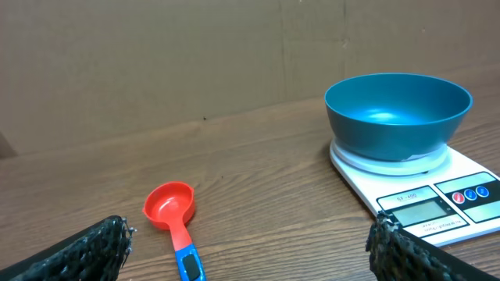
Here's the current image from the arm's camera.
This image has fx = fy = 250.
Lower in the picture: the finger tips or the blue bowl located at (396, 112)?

The finger tips

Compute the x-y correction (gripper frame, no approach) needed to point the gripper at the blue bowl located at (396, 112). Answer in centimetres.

Right by 22.7 centimetres, down by 6.0 centimetres

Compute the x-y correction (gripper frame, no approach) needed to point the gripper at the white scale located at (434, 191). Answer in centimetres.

Right by 20.8 centimetres, down by 10.4 centimetres

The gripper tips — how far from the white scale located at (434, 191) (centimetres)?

Around 28.3 centimetres

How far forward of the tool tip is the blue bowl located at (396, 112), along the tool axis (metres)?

Around 0.304 metres

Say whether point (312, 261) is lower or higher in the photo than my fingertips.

Lower

